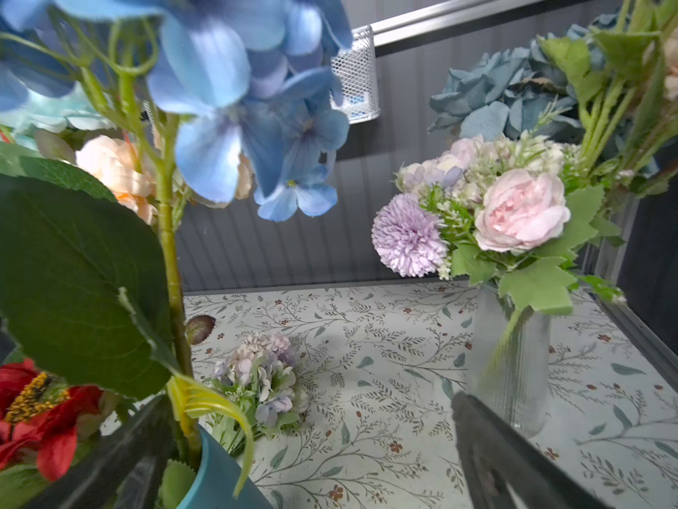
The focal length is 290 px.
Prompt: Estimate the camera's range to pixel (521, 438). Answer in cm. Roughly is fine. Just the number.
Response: 8

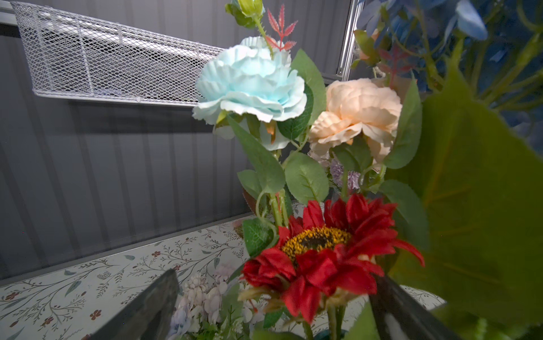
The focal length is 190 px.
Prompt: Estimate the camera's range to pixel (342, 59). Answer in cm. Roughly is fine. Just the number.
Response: 70

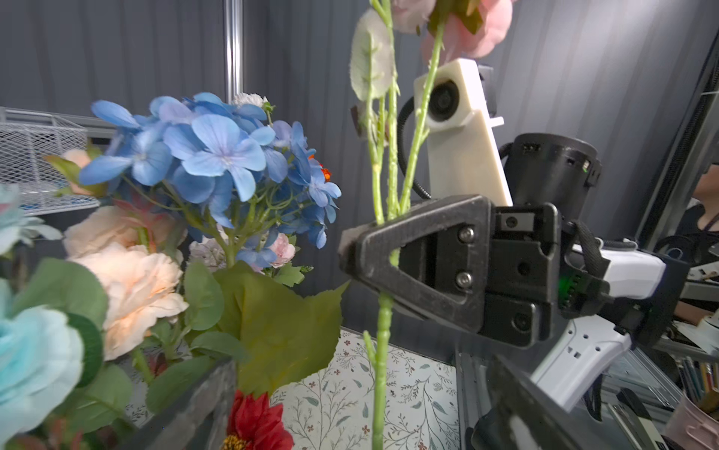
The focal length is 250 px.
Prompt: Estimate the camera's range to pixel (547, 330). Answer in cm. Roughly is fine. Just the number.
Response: 13

